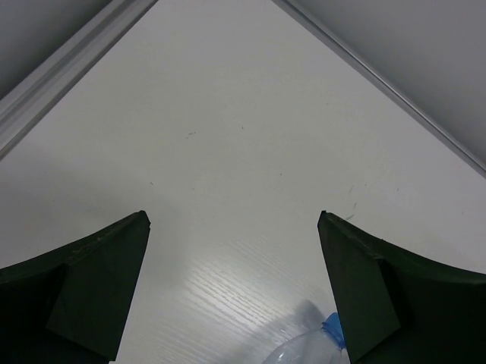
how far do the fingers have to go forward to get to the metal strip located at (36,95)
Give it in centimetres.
around 18.1 cm
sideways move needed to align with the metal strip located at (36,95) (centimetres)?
20.6 cm left
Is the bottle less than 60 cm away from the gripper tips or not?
yes
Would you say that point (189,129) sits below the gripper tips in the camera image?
no
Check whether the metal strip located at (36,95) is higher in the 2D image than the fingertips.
yes
